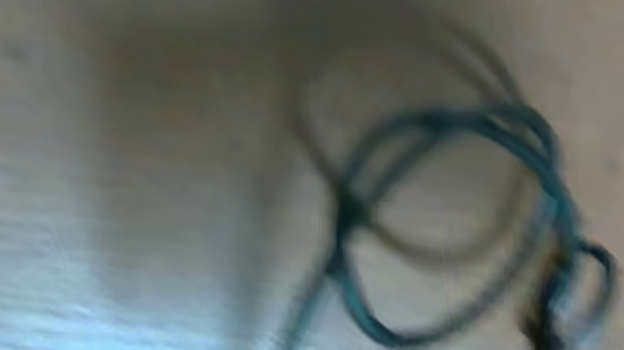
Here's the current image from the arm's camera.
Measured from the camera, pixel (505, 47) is 20.3 cm away.
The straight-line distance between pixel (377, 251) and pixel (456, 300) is 2.9 cm.
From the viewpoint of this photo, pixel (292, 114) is 19.2 cm away.
